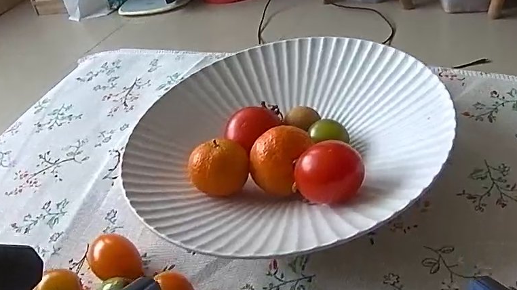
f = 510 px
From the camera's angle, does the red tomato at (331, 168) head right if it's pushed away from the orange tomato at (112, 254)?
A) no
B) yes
B
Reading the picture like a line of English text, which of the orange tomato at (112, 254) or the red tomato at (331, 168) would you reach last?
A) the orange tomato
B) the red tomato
B
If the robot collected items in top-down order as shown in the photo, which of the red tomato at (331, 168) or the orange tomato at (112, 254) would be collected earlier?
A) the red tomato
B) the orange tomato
A
